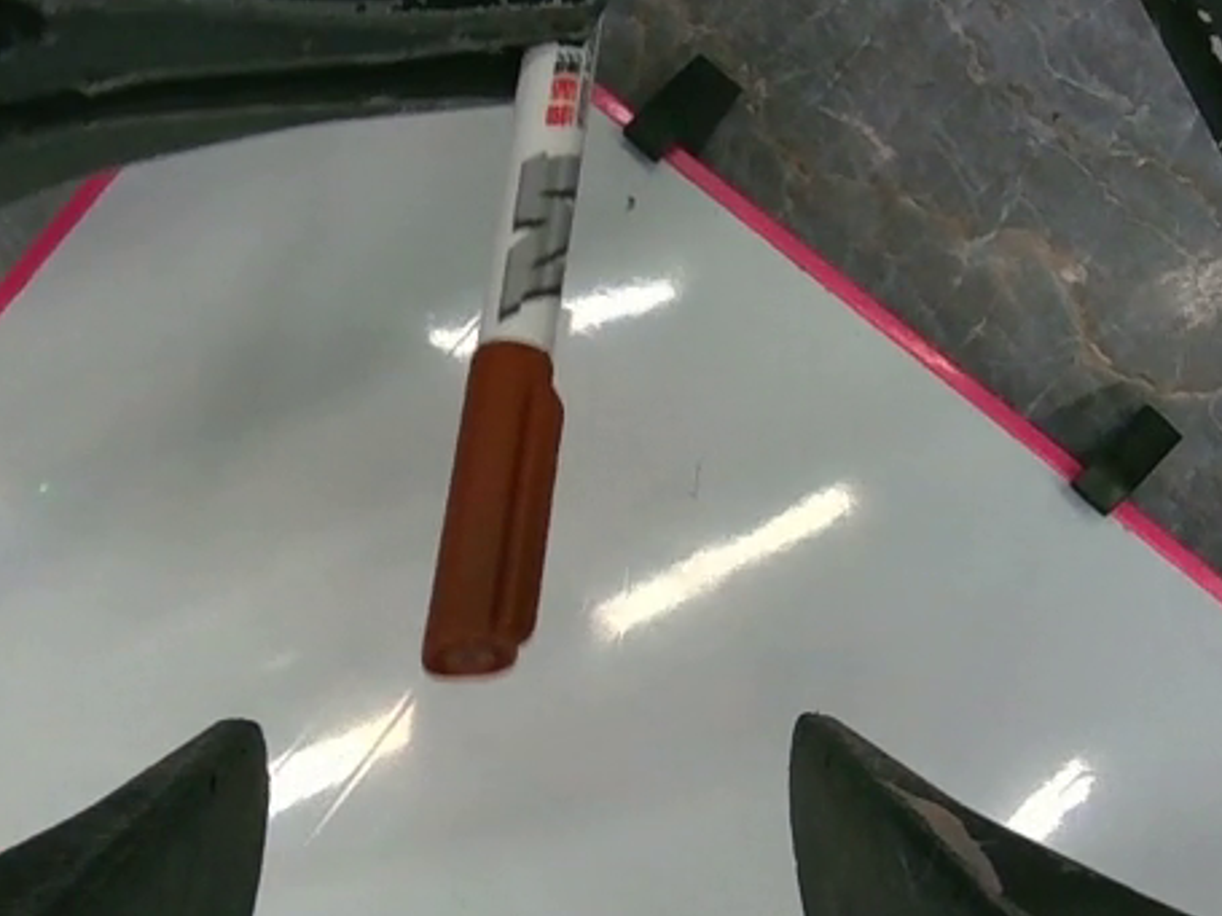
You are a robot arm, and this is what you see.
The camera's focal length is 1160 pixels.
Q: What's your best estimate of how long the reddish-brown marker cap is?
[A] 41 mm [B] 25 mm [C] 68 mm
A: A
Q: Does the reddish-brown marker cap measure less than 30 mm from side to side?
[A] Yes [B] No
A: A
